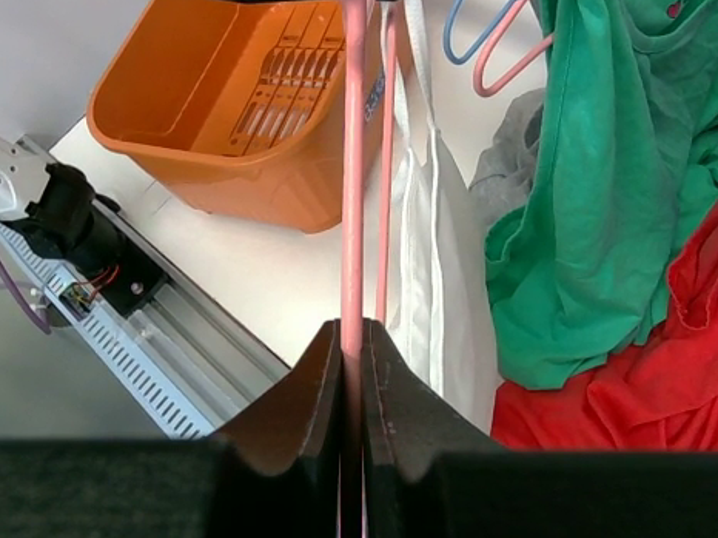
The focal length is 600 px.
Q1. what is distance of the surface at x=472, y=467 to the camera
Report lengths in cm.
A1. approximately 3.3 centimetres

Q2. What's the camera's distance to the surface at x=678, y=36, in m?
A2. approximately 0.394 metres

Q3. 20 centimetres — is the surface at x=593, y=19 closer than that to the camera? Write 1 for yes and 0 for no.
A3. 0

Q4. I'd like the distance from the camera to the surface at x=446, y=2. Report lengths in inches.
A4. approximately 30.2 inches

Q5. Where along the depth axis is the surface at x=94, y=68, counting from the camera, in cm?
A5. approximately 90.0 centimetres

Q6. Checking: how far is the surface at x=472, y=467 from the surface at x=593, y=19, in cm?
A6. approximately 29.1 centimetres

